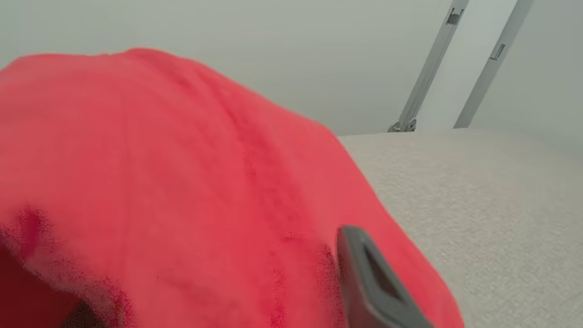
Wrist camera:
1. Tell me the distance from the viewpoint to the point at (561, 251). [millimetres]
381
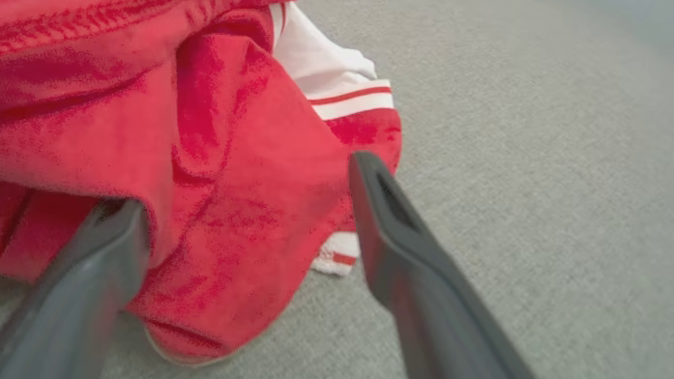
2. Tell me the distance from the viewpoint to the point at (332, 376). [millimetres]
151
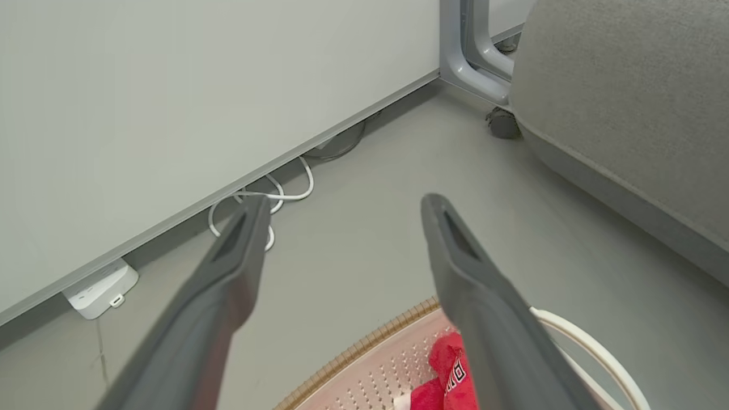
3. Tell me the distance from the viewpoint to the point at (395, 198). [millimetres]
662
